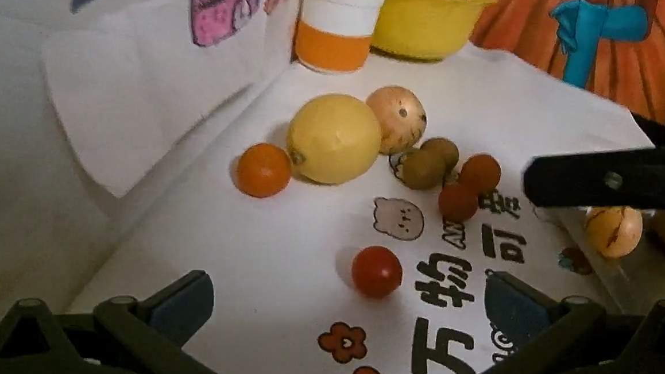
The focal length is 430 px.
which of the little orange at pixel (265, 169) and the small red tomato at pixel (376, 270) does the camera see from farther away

little orange

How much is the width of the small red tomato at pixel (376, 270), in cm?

2.5

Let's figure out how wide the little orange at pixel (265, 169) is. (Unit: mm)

35

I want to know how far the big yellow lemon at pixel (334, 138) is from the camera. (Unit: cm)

25.0

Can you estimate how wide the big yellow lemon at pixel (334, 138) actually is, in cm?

6.1

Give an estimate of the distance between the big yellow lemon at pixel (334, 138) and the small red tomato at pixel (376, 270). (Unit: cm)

8.7

